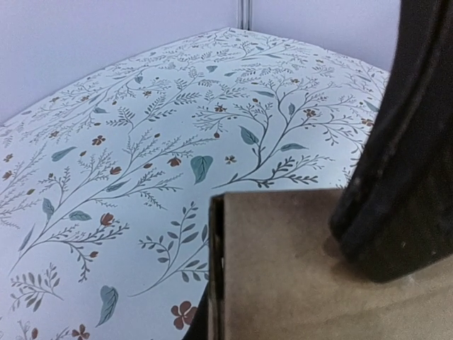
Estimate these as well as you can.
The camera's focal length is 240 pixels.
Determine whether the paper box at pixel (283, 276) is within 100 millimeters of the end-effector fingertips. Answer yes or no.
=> Yes
